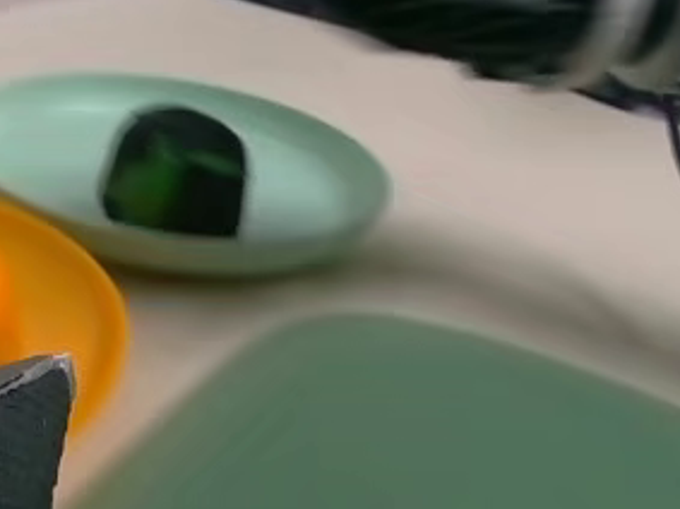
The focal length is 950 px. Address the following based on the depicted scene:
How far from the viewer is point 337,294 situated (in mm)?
376

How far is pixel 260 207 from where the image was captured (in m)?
0.428

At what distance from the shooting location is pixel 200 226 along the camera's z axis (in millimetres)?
367

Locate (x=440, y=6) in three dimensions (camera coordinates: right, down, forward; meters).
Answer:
(0.033, -0.081, 0.315)

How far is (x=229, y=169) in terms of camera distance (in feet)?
1.217

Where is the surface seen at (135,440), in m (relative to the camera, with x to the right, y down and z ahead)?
(-0.058, 0.053, 0.264)

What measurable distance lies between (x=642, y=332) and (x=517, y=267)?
0.212ft

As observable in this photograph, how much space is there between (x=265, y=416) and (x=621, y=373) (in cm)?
14.8

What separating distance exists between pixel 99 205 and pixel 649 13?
0.222 metres

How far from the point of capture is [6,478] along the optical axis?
81 mm

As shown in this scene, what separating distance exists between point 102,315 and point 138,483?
6.9cm

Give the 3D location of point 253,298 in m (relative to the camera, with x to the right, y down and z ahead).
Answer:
(-0.033, 0.017, 0.357)

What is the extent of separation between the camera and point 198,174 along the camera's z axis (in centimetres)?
36.3

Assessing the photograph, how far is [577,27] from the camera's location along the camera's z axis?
0.321 m

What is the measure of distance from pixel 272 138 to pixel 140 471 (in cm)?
27.8

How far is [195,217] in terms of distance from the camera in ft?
1.199

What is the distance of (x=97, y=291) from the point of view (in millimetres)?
309
